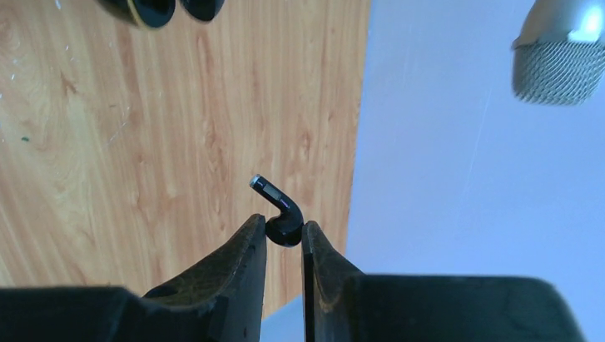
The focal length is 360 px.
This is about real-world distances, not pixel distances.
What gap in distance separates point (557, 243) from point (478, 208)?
0.398 feet

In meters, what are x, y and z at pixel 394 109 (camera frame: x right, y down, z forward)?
(0.173, -0.115, 0.675)

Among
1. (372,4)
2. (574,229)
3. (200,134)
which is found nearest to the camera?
(200,134)

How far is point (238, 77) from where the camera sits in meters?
0.499

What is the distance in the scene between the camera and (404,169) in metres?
0.697

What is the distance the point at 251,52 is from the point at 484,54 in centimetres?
34.8

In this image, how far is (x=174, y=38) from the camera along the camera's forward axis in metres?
0.419

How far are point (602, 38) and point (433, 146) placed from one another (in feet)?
1.531

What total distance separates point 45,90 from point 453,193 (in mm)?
609

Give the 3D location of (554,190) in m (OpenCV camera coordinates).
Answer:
(0.371, 0.030, 0.525)

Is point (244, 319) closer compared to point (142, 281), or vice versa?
point (244, 319)

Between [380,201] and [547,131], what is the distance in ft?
1.089

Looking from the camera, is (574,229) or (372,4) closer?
(574,229)

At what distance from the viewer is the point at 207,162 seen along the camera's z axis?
507 millimetres

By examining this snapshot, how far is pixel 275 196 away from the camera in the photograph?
0.140m

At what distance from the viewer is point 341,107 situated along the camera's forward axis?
68.5cm

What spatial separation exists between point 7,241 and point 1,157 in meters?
0.091

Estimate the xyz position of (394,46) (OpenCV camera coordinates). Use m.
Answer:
(0.163, -0.221, 0.639)

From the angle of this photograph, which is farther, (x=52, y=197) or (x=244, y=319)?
(x=52, y=197)

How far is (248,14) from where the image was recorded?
479 mm

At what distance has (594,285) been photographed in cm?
52.2

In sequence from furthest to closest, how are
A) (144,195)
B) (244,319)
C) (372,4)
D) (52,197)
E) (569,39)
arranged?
(372,4), (144,195), (52,197), (569,39), (244,319)

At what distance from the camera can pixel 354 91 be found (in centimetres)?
69.5
